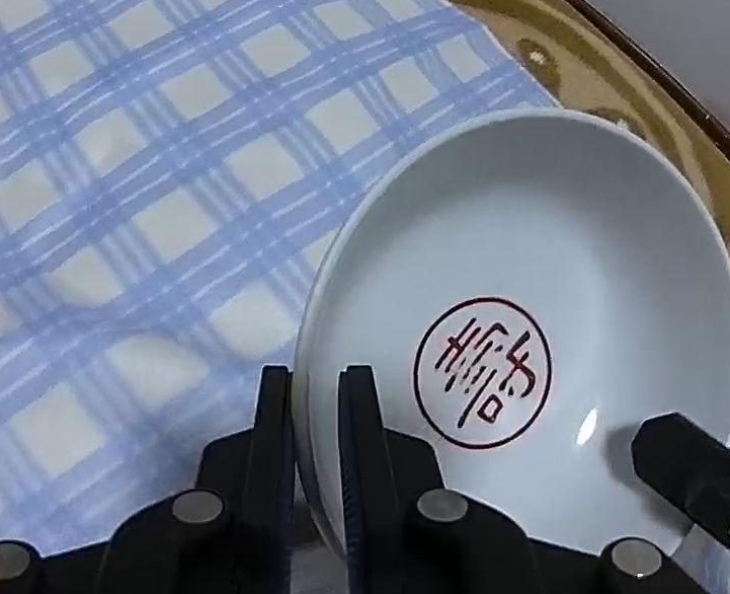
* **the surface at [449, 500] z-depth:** 8 cm
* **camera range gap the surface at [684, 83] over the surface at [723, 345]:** 88 cm
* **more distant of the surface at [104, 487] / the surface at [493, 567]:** the surface at [104, 487]
